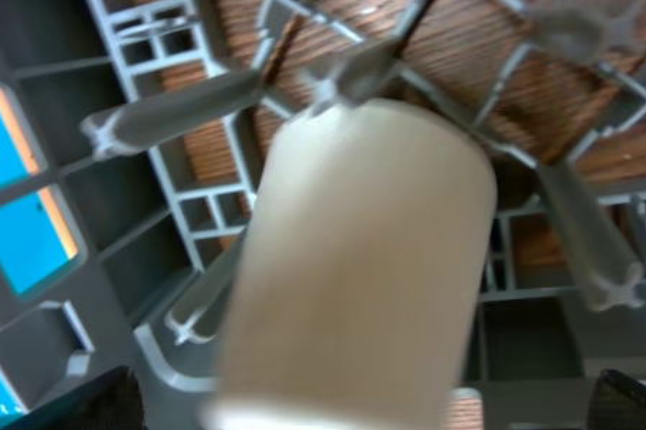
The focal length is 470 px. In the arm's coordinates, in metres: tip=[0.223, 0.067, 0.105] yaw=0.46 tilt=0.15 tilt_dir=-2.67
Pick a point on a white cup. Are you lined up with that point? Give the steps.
White cup: pixel (356, 266)
Where the gripper would land: (366, 379)
Error right in the image ~ -0.005 m
Error up in the image ~ 0.016 m
Image right, in the arm's axes = (cos(yaw), sin(yaw)) = (cos(0.46), sin(0.46)) = (0.896, 0.444)
Image up, in the arm's axes = (-sin(yaw), cos(yaw)) = (-0.444, 0.896)
Move = error right * image right + error up * image up = -0.005 * (0.896, 0.444) + 0.016 * (-0.444, 0.896) = (-0.012, 0.012) m
Target = tip + move = (0.223, 0.067) + (-0.012, 0.012) = (0.211, 0.079) m
Distance to move = sqrt((-0.012)**2 + 0.012**2) = 0.017 m
Lined up (within 0.02 m)? 0.017 < 0.02, so yes
